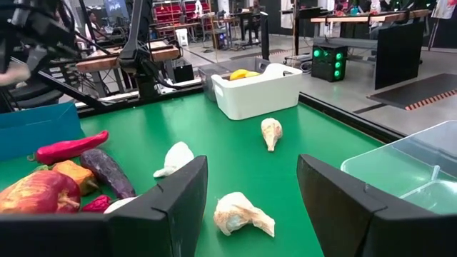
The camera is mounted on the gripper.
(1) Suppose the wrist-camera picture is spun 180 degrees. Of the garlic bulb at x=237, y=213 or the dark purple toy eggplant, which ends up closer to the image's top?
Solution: The garlic bulb.
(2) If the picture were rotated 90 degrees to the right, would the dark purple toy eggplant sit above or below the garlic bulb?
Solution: Above.
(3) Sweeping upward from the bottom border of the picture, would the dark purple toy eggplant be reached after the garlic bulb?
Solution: Yes.
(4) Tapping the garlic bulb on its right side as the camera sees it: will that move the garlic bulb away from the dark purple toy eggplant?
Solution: No.
